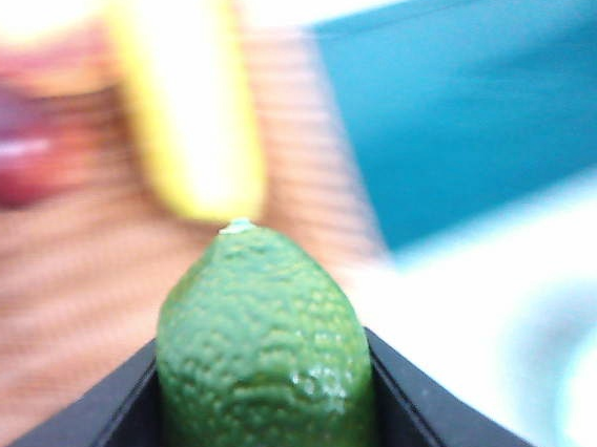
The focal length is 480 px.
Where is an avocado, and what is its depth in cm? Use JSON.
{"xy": [263, 359], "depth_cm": 8.3}
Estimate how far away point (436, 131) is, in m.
0.308
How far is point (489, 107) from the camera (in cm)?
31.6
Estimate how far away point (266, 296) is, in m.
0.091
